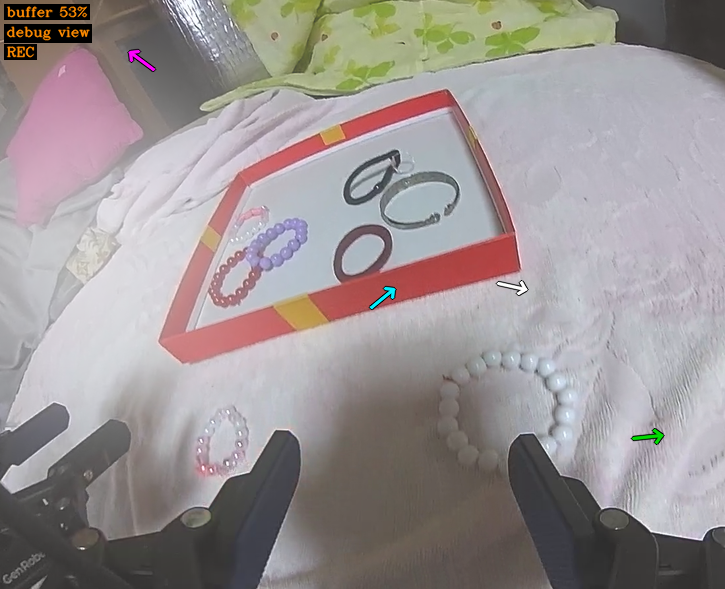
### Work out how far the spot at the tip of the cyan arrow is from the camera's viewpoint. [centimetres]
About 23.7 cm.

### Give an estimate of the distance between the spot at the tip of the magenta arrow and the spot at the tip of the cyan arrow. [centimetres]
About 106.0 cm.

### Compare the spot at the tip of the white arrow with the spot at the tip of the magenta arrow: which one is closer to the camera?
The spot at the tip of the white arrow.

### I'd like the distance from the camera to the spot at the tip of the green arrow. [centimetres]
About 13.1 cm.

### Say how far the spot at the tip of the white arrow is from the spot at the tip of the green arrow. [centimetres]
About 11.1 cm.

